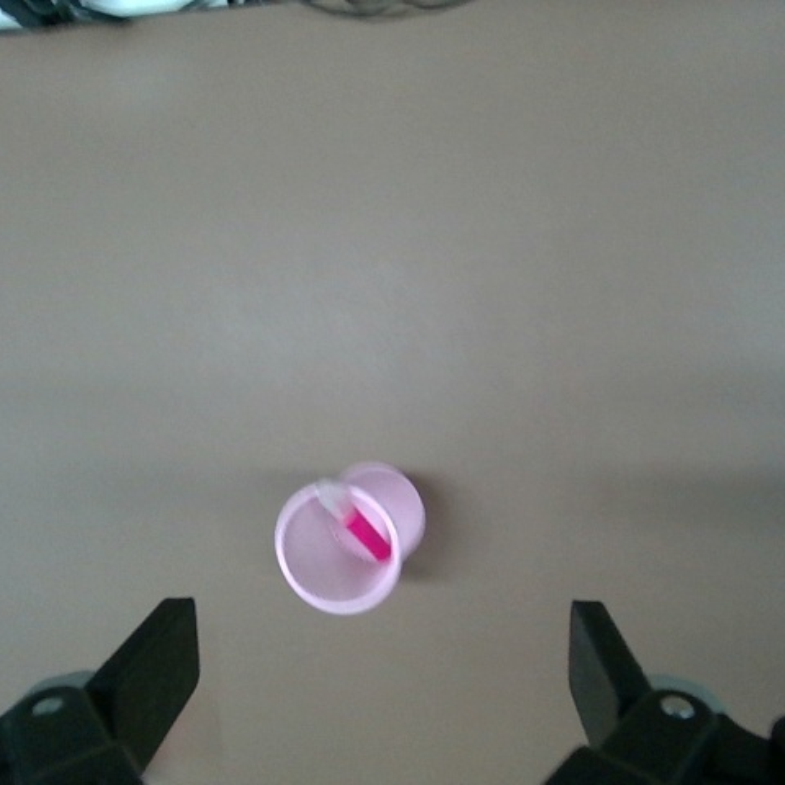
Prompt: Tell me the along-axis distance from the gripper's tips to the pink cup at (x=326, y=563). Roughly is fine. Answer in a sentence.
Response: The pink cup at (x=326, y=563) is 324 mm ahead.

Prompt: sideways offset the pink cup at (x=326, y=563) vs gripper
Roughly is fine. Tell me briefly.
Response: Just about 66 mm left.

